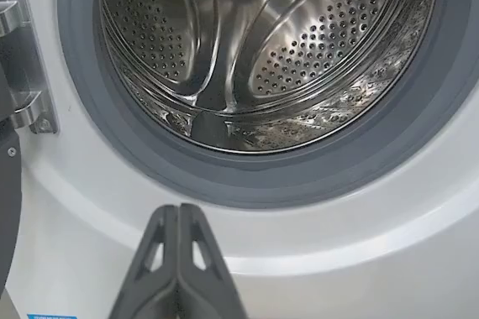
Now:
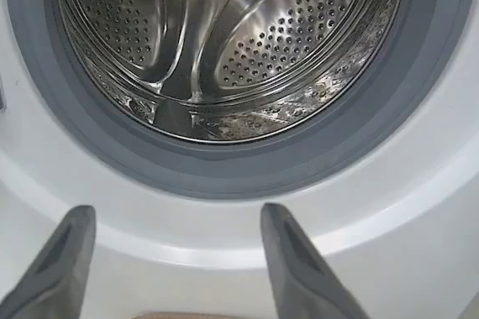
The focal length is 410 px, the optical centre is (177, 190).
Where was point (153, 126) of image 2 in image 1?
[191, 139]
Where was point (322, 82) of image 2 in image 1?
[357, 86]
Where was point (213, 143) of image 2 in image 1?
[252, 153]
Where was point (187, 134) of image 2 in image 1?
[225, 145]
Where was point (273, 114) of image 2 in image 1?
[309, 120]
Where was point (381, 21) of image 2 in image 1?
[415, 22]
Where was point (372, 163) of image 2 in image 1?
[413, 167]
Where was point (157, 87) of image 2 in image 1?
[192, 100]
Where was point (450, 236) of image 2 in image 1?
out of view
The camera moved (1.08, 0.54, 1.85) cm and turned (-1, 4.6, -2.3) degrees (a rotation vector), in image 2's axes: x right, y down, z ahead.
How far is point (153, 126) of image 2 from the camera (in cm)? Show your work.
In image 1: (191, 139)
Lens distortion: small
Corrected for the turn = (191, 139) rotated by (1, -4.6, 2.3) degrees = (160, 132)
Disparity in x = 160 - 153 = 7 px, too small to triangulate
Depth by eye: about 45.5 cm
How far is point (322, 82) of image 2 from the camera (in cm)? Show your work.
In image 1: (357, 86)
Lens distortion: small
Corrected for the turn = (357, 86) rotated by (1, -4.6, 2.3) degrees = (324, 88)
Disparity in y = 88 - 82 = 6 px, too small to triangulate
Depth by eye: about 39.3 cm
